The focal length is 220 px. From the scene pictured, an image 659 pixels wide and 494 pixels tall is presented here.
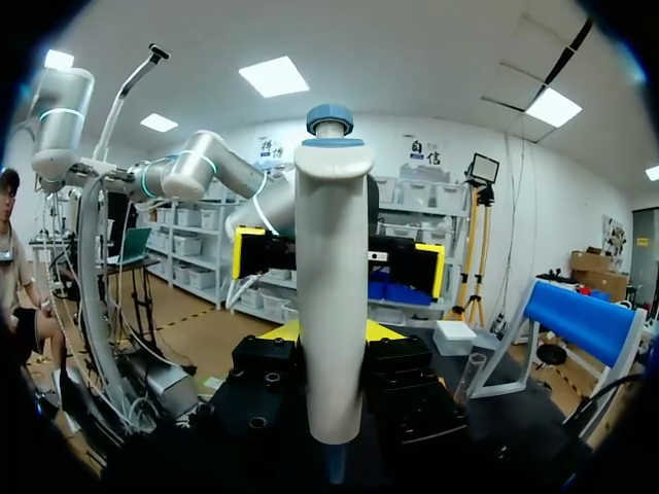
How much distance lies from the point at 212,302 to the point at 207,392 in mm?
1728

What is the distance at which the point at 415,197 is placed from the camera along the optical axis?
5.922ft

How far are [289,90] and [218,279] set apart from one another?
7.684 feet

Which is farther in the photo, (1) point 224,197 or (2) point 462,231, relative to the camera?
(1) point 224,197

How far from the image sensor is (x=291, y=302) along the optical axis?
2.122 meters

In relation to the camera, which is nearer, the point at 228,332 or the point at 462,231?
the point at 228,332

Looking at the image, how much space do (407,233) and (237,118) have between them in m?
2.864

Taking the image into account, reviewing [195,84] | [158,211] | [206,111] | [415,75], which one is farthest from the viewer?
[158,211]

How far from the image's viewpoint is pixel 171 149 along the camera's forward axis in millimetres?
3329

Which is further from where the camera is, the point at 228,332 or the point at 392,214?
the point at 392,214

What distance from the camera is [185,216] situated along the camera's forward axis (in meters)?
2.532

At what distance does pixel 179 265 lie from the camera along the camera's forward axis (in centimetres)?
275.4

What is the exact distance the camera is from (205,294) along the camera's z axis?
241.7 centimetres

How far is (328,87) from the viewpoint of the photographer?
1.960 meters

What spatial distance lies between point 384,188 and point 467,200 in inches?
30.39

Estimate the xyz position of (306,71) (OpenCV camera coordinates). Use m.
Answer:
(-0.275, -1.682, 1.680)

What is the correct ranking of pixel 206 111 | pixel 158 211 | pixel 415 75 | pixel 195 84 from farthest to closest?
pixel 158 211, pixel 206 111, pixel 195 84, pixel 415 75

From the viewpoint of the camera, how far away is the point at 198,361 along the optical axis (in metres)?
1.244

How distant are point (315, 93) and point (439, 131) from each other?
5.040 feet

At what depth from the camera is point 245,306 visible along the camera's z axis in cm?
229.4

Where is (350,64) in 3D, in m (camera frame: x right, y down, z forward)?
(0.156, -1.636, 1.534)

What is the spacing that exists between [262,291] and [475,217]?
2249 mm

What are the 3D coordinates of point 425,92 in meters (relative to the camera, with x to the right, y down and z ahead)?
(0.961, -1.547, 1.738)
